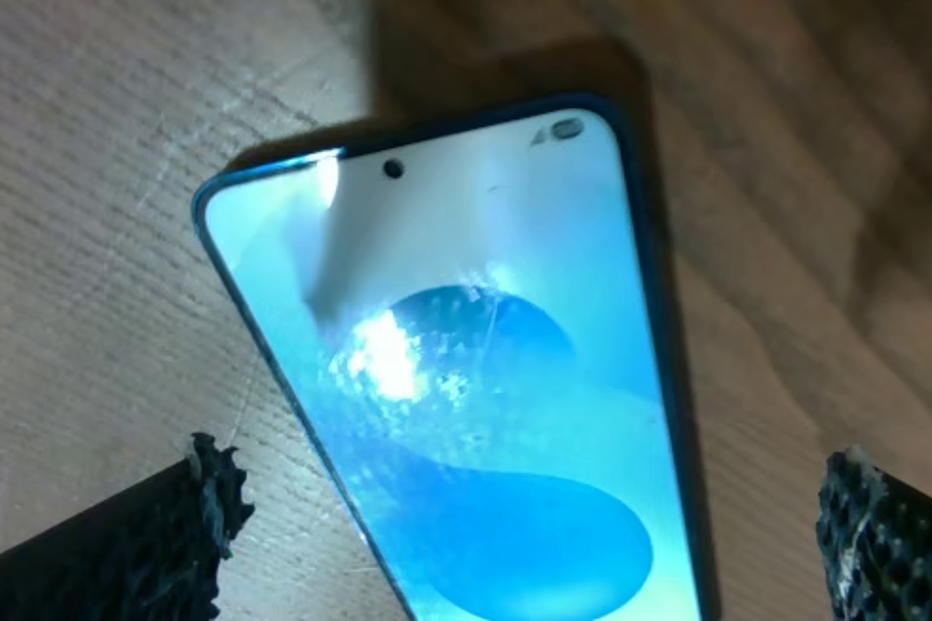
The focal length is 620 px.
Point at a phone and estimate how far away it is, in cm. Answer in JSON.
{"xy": [429, 257], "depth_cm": 10.6}
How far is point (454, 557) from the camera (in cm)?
14.3
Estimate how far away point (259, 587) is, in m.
0.165
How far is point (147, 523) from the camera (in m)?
0.077
